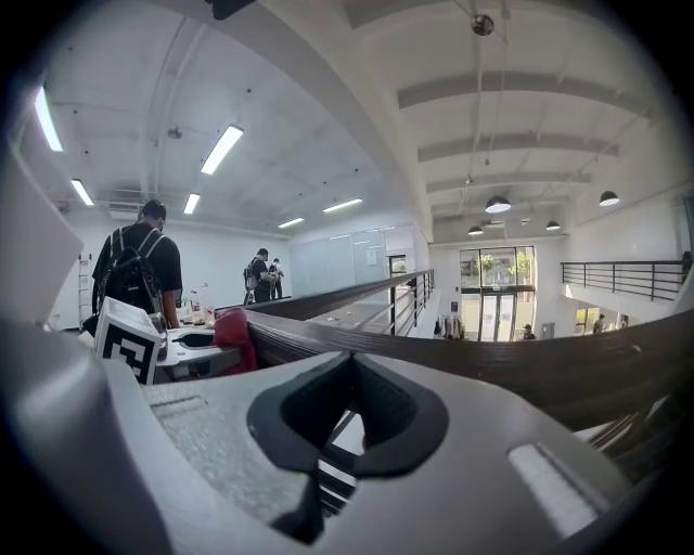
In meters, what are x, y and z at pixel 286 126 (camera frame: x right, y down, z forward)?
(-1.150, -2.516, 2.181)

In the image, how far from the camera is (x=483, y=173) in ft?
10.95

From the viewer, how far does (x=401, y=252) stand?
5.09 meters

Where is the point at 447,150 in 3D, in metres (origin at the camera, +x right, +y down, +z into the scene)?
(2.051, -2.599, 2.758)

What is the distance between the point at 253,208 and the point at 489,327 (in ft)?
35.28

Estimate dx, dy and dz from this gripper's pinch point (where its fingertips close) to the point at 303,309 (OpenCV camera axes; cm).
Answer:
(-16.2, 8.2, 42.7)

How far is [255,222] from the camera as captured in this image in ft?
17.27

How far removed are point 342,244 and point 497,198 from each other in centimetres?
444.9

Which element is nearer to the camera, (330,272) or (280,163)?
(280,163)

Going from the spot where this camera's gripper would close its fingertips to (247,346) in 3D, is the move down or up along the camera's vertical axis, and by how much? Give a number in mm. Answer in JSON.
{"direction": "down", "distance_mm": 65}

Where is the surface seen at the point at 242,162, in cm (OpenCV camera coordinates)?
(-247.1, -242.2, 284.2)

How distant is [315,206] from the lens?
5.67m

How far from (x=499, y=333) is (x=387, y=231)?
668.6 cm

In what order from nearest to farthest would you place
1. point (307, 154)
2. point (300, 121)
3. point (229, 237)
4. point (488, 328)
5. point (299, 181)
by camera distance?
point (300, 121), point (307, 154), point (299, 181), point (229, 237), point (488, 328)

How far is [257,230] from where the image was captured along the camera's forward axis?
5.34m

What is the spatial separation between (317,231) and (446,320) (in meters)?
6.50

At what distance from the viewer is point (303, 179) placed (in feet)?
13.28

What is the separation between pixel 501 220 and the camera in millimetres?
4275

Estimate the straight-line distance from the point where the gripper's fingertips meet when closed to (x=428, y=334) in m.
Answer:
2.80

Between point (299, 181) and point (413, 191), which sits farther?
point (299, 181)

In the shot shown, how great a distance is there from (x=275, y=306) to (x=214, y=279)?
5.88 meters

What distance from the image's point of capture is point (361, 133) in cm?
102.6

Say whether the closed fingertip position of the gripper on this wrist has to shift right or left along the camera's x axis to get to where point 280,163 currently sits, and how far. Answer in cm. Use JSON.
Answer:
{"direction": "left", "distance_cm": 167.1}

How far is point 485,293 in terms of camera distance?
229.23 inches

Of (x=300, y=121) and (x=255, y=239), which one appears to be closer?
(x=300, y=121)

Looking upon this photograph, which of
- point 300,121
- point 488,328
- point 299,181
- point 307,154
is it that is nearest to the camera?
point 300,121

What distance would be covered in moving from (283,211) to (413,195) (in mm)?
5250
